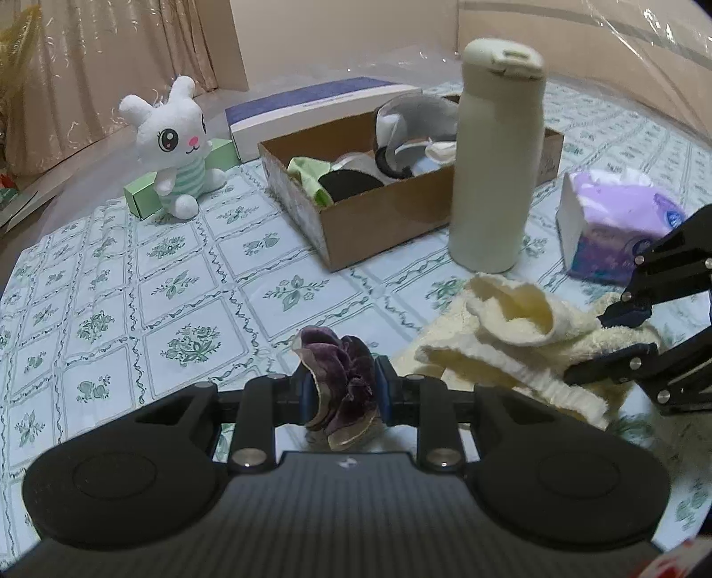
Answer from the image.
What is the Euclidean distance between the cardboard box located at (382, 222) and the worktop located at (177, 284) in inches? Estimated: 8.0 in.
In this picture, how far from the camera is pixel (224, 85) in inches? 57.1 in, roughly.
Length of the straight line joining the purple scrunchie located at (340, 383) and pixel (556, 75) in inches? Looks like 62.5 in.
